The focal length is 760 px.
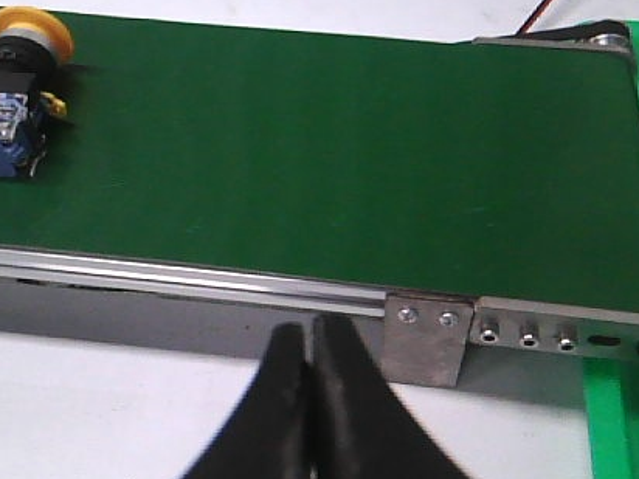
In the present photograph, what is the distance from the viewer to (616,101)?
0.350 metres

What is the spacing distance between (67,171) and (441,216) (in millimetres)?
159

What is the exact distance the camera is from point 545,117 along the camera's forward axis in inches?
13.56

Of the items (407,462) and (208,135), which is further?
(208,135)

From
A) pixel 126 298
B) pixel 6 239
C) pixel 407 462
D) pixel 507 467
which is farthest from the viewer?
pixel 126 298

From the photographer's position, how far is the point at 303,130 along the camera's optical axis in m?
0.340

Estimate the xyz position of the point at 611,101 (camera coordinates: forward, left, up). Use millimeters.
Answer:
(350, -134, 63)

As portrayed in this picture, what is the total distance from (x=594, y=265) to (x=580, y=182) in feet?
0.138

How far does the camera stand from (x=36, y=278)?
1.013 feet

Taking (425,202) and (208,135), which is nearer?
(425,202)

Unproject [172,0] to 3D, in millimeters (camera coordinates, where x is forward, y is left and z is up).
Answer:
(498, 98, 159)

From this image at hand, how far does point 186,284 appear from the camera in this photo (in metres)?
0.303

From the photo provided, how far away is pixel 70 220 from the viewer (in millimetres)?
310

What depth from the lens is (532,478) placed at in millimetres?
322

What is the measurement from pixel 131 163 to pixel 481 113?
158 mm

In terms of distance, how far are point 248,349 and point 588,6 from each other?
1.063 ft

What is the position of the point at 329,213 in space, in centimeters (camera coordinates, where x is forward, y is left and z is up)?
(31.4, -0.4, 1.1)

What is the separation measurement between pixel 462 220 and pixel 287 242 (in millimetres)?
72

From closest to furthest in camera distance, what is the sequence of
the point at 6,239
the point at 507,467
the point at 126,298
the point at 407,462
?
the point at 407,462
the point at 6,239
the point at 507,467
the point at 126,298

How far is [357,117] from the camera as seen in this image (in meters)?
0.345

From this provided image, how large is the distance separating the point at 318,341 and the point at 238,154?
0.235m

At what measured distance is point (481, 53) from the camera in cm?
36.8
